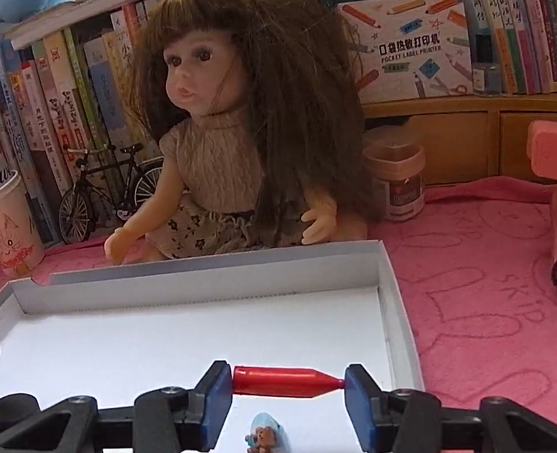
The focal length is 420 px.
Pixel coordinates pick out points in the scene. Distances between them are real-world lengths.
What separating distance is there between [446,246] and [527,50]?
228mm

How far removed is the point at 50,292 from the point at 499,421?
1.072 feet

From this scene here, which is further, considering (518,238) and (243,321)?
(518,238)

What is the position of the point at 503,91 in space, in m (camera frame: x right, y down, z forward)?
(0.218, -0.138, 0.359)

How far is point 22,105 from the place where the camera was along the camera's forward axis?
407 mm

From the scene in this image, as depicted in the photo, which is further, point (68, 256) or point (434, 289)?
point (68, 256)

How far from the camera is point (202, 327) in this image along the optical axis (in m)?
0.265

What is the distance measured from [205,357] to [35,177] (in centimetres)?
33.9

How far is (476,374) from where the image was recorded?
0.637 feet

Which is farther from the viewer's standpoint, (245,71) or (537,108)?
(537,108)

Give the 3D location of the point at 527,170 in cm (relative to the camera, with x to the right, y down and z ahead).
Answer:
(24.3, -6.1, 36.2)

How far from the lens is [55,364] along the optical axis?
9.92 inches

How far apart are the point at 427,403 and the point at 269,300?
0.650ft

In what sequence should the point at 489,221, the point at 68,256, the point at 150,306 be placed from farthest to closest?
the point at 68,256 > the point at 489,221 > the point at 150,306

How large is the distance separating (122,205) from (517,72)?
1.414 feet

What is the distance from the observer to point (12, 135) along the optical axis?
1.342 ft

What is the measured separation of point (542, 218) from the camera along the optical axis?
0.319 meters

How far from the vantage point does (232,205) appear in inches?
13.04

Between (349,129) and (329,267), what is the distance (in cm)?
10.0

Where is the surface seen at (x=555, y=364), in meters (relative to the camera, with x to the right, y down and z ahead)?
(0.150, 0.071, 0.184)

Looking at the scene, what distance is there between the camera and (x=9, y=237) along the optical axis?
0.378 meters

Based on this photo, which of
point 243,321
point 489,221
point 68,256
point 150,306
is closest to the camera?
point 243,321

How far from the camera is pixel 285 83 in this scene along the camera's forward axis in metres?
0.270
